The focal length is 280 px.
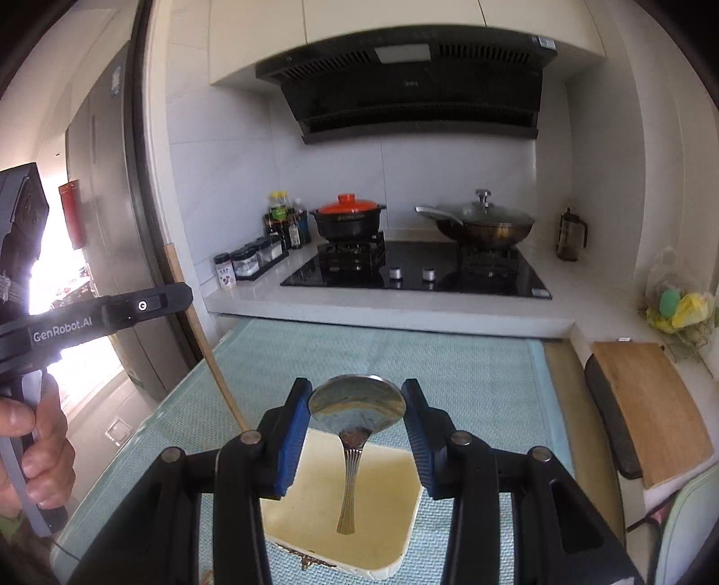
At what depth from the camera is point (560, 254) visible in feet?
2.656

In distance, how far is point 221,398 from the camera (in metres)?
0.490

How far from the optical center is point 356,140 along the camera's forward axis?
0.952m

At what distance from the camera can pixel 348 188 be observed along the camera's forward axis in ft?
3.485

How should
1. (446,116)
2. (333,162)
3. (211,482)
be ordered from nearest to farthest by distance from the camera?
1. (211,482)
2. (446,116)
3. (333,162)

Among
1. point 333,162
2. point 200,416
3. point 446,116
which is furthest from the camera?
point 333,162

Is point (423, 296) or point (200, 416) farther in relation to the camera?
point (423, 296)

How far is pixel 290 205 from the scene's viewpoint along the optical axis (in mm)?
1090

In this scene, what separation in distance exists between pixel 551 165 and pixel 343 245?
87.0 cm

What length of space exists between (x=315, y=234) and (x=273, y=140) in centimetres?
48.7

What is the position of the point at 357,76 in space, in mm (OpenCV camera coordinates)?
(6, -759, 655)

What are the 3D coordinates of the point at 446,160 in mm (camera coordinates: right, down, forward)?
(344, -570, 896)

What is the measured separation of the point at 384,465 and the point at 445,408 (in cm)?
21.0

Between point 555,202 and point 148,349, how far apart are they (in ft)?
6.195

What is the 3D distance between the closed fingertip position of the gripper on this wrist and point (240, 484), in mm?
81

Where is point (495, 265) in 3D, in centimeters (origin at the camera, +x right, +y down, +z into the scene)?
(39.7, -13.0, 70.5)

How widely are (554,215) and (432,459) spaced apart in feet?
3.826

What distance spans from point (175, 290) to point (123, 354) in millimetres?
1838

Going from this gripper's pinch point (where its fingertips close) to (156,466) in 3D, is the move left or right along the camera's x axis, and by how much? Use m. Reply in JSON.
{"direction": "left", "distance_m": 0.058}

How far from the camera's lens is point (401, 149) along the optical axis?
924 millimetres

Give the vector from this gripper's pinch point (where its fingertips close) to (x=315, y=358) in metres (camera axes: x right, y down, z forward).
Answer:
(-0.085, 0.064, 0.449)

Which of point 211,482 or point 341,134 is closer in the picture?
point 211,482

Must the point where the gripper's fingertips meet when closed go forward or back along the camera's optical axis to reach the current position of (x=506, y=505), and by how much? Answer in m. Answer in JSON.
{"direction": "forward", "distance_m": 0.112}

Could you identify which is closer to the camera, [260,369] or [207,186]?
[260,369]

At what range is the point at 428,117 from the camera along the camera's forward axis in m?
0.762

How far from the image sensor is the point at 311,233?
1187 mm

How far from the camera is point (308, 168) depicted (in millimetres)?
1060
